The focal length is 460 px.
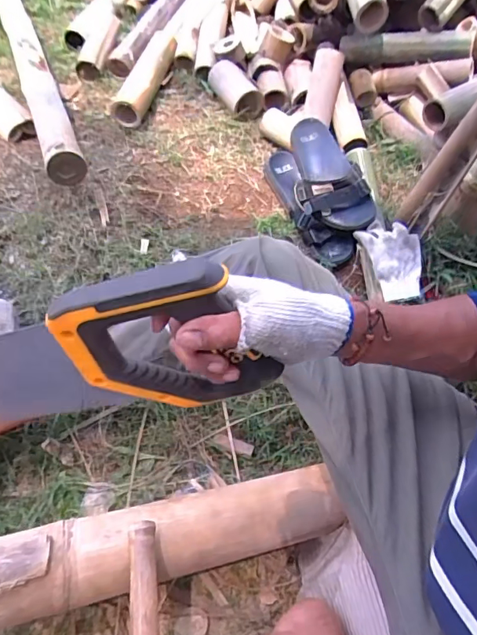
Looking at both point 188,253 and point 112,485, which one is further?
point 188,253

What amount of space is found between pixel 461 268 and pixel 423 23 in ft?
1.902

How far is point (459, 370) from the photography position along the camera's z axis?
1.445 feet

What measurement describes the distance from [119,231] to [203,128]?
35.5 centimetres

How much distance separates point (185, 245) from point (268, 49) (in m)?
0.605

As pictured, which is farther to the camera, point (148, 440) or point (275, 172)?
point (275, 172)

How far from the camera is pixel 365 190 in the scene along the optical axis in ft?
2.825

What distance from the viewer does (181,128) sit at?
106.1 cm

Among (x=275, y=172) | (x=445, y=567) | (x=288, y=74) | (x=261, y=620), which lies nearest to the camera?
(x=445, y=567)

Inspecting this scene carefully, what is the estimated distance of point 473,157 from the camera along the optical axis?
731 mm

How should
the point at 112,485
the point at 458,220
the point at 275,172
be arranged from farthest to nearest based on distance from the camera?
the point at 275,172 → the point at 458,220 → the point at 112,485

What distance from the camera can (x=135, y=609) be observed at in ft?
1.558

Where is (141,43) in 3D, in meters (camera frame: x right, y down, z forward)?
(-0.250, -0.710, 1.185)

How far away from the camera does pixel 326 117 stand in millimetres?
1075

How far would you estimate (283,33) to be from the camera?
43.84 inches

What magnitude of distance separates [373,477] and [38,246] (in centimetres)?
69.4

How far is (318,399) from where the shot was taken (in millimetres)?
510

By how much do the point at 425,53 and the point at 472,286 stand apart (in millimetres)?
579

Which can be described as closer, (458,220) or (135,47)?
(458,220)

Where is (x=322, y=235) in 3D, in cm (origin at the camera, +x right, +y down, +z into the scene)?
(16.3, -16.0, 88.7)

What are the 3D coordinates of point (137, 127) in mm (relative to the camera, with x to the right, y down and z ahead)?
(-229, -433, 1047)

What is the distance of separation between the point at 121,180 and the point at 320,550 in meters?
0.754

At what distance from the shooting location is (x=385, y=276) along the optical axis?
32.02 inches
